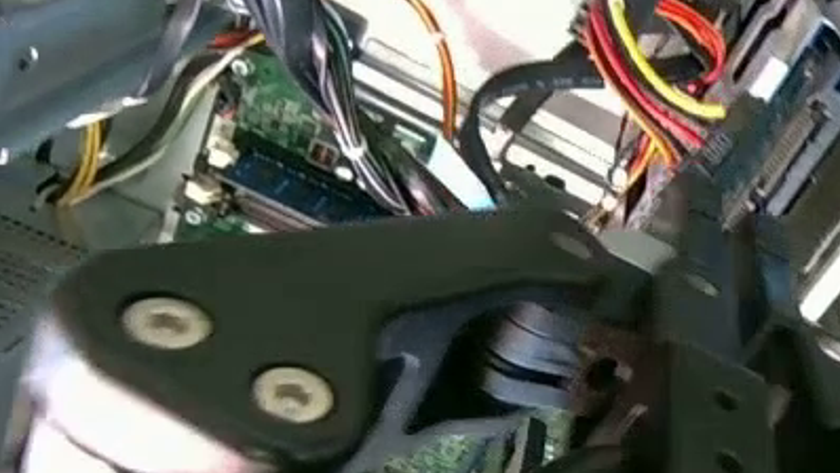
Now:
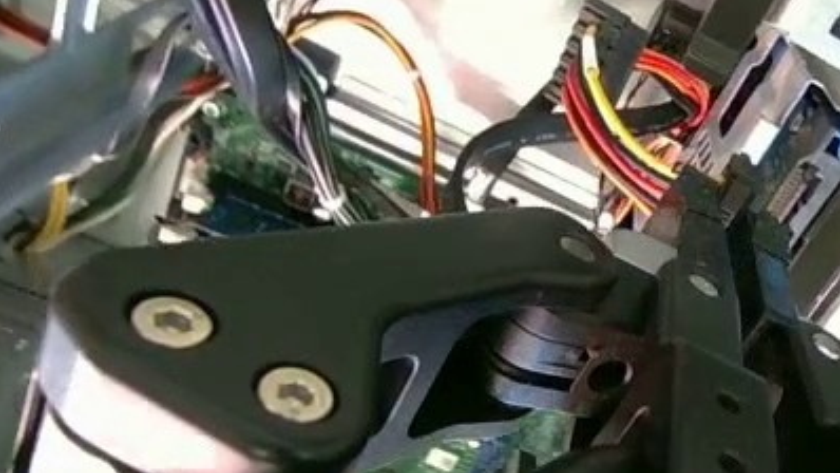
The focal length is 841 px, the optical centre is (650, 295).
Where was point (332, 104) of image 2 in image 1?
[357, 66]
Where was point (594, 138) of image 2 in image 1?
[617, 75]
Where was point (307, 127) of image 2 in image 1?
[332, 78]
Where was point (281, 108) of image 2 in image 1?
[307, 53]
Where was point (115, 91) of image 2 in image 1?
[148, 36]
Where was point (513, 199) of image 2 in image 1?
[528, 165]
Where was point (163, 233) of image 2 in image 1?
[190, 188]
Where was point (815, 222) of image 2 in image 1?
[823, 162]
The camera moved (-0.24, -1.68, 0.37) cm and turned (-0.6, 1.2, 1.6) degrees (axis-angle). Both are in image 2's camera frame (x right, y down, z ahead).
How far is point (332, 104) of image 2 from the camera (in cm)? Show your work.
Match in image 1: (357, 66)
Lens distortion: small
With the camera's turn undone = (357, 66) rotated by (0.6, -1.2, -1.6) degrees = (330, 63)
Shift in y = 63 - 104 = -41 px
Pixels from centre = 63 - 295 = -232 px
Depth = (focal length * move down - pixels from centre * move ahead) / shift = (841 * (-1.68) - (-232) * 0.37) / (-41) = (-1412.88 - (-85.84)) / (-41) = -1327.04 / (-41) = 32.4 cm
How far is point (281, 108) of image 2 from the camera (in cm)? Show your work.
Match in image 1: (307, 53)
Lens distortion: small
With the camera's turn undone = (307, 53) rotated by (0.6, -1.2, -1.6) degrees = (278, 51)
Shift in y = 51 - 108 = -57 px
Pixels from centre = 51 - 295 = -244 px
Depth = (focal length * move down - pixels from centre * move ahead) / shift = (841 * (-1.68) - (-244) * 0.37) / (-57) = (-1412.88 - (-90.28)) / (-57) = -1322.6 / (-57) = 23.2 cm
